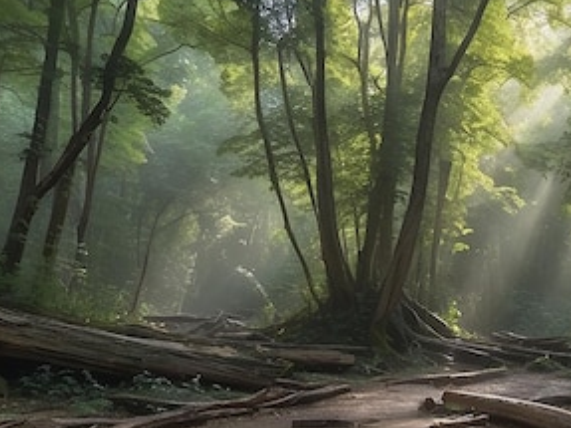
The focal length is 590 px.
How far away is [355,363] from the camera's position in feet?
40.4

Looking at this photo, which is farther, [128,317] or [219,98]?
[219,98]

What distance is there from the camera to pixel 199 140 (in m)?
40.1

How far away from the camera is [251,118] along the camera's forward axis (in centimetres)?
2603

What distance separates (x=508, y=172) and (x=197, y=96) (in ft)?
78.2

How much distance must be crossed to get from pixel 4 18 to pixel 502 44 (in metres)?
13.0

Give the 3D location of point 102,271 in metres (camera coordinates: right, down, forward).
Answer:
(-9.37, 3.23, 34.69)

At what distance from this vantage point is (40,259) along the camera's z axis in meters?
13.9

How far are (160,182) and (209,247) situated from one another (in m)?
11.9

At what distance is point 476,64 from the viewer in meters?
16.5

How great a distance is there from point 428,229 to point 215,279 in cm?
2856

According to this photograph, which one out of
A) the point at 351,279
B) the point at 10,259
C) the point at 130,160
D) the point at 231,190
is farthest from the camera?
the point at 231,190

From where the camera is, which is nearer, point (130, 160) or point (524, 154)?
point (524, 154)

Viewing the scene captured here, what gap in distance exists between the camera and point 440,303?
26089 millimetres

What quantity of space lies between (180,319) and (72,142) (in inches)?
608

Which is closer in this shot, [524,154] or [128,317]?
[128,317]

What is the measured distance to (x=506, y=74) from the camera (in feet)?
55.8

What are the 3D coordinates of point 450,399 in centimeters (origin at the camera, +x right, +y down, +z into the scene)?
(219, 246, 746)

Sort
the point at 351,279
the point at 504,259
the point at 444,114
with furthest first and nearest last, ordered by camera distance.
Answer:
the point at 504,259 → the point at 444,114 → the point at 351,279

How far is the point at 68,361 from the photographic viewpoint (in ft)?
29.1

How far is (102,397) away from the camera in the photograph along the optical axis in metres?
8.16

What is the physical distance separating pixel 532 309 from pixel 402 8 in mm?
21492

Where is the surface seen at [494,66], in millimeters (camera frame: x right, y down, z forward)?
(5987, -4231, 16413)
